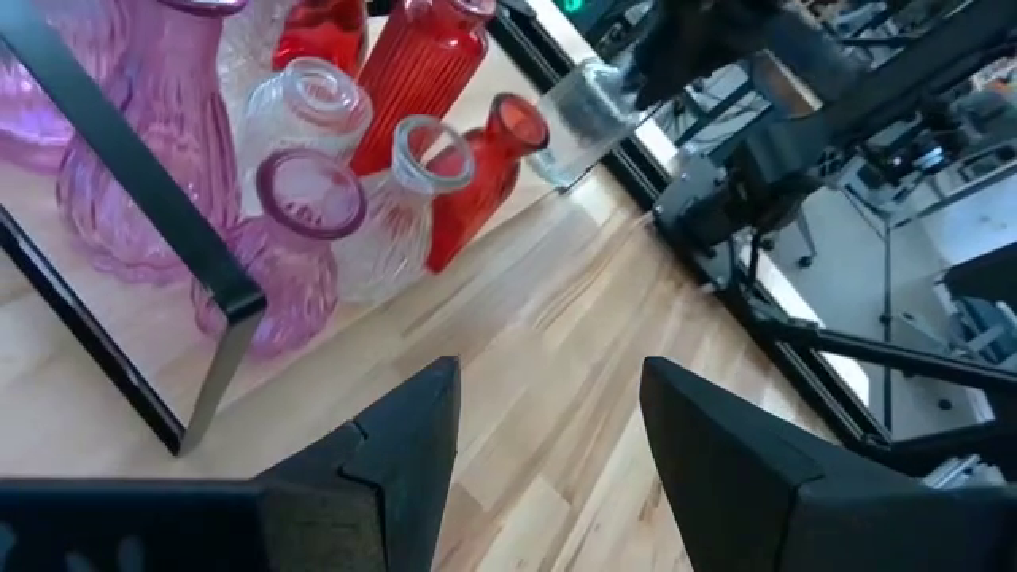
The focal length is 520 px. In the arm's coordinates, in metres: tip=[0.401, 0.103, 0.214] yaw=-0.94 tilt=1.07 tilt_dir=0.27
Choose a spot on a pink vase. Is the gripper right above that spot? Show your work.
Pink vase: at (309, 188)
Spot straight below the gripper: (294, 536)
Offset right in the picture ≈ -0.054 m (measured parallel to the ground, though from here the point appears right of the landing spot)
Offset up in the picture ≈ 0.083 m
Picture right, in the arm's axes = (cos(yaw), sin(yaw)) = (cos(-0.94), sin(-0.94)) = (0.590, -0.808)
Picture up, in the arm's axes = (-sin(yaw), cos(yaw)) = (0.808, 0.590)
Move = offset right × picture right + offset up × picture up = -0.054 × (0.590, -0.808) + 0.083 × (0.808, 0.590) = (0.035, 0.093) m
Goal = tip + move = (0.401, 0.103) + (0.035, 0.093) = (0.436, 0.196) m
Distance to move = √(0.035² + 0.093²) = 0.099 m
Lined up (within 0.02 m)? 0.099 ≥ 0.02, so no
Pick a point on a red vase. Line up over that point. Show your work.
Red vase: at (429, 53)
Spot straight below the gripper: (294, 536)
Offset right in the picture ≈ -0.021 m (measured parallel to the ground, though from here the point appears right of the landing spot)
Offset up in the picture ≈ 0.201 m
Picture right, in the arm's axes = (cos(yaw), sin(yaw)) = (cos(-0.94), sin(-0.94)) = (0.590, -0.808)
Picture up, in the arm's axes = (-sin(yaw), cos(yaw)) = (0.808, 0.590)
Move = offset right × picture right + offset up × picture up = -0.021 × (0.590, -0.808) + 0.201 × (0.808, 0.590) = (0.150, 0.136) m
Goal = tip + move = (0.401, 0.103) + (0.150, 0.136) = (0.551, 0.239) m
Distance to move = √(0.150² + 0.136²) = 0.202 m
Lined up before moving (within 0.02 m)? 0.202 ≥ 0.02, so no
